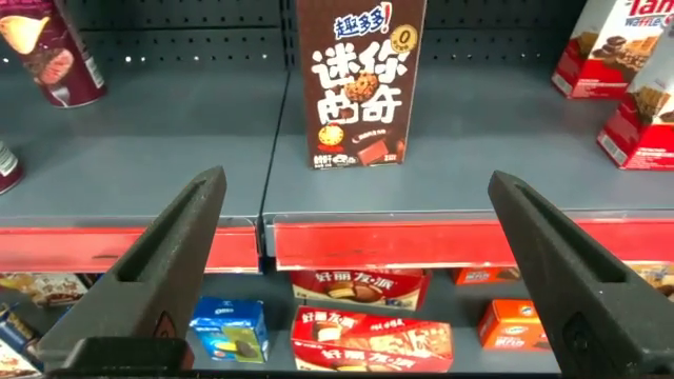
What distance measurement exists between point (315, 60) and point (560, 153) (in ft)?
0.84

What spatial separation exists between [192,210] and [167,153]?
283 millimetres

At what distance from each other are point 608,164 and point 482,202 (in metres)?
0.14

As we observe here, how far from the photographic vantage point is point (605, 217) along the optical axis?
0.28 metres

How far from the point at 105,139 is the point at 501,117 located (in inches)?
17.01

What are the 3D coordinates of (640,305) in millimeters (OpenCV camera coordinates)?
(62, 24, 70)

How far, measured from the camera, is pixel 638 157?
30.3 cm

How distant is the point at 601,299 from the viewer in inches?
2.80

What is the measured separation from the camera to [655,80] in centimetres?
27.9

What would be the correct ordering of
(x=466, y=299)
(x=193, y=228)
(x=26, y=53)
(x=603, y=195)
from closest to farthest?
(x=193, y=228)
(x=603, y=195)
(x=26, y=53)
(x=466, y=299)

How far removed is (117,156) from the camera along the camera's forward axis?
1.127ft

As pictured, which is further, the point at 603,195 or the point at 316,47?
the point at 603,195

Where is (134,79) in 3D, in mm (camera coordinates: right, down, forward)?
(-273, -147, 461)

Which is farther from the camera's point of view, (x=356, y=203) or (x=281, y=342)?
(x=281, y=342)

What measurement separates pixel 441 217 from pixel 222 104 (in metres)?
0.29

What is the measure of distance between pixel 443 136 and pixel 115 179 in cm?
32.2

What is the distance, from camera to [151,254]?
0.274 ft

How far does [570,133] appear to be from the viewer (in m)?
0.36

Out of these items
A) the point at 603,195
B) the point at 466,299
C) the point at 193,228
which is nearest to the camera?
the point at 193,228

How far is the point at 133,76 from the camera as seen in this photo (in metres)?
0.47

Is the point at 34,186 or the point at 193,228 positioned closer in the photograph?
the point at 193,228

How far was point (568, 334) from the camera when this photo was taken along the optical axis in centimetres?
8.1

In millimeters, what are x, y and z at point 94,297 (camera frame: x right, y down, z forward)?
(-50, 23, 70)
